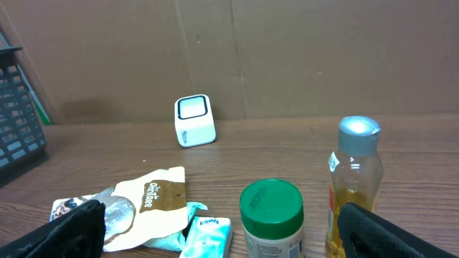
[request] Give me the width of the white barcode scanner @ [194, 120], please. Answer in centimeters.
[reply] ~9.0 cm
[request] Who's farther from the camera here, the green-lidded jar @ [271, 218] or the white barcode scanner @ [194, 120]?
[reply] The white barcode scanner
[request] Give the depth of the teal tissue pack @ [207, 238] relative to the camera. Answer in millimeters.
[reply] ~280 mm
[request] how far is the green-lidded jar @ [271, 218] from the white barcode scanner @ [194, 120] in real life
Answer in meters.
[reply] ~0.357 m
